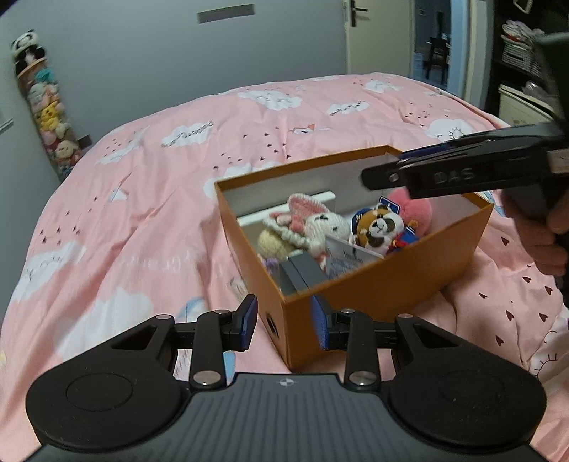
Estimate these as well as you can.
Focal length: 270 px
Query: Compared with pixel (x=282, y=173), is pixel (x=299, y=20) closer to the camera?
Result: No
Query: From where this photo was taken, how far away is pixel (x=246, y=51) in inches?
Result: Roughly 66.1 inches
Query: Quick one: depth of pixel (x=440, y=175) in inches?
Result: Roughly 4.9 inches
Query: Order pixel (x=230, y=33) and pixel (x=278, y=111) by distance to the camera: which is closest?
Result: Pixel (x=278, y=111)
Query: What depth would a depth sensor at the camera report for pixel (x=212, y=117) in inches?
Result: Roughly 29.1 inches
Query: How much is the distance from pixel (x=278, y=111) to pixel (x=212, y=117) in inches?
Result: Roughly 8.3 inches
Query: Distance, pixel (x=299, y=20) to pixel (x=230, y=33) in inches?
Result: Roughly 22.6 inches
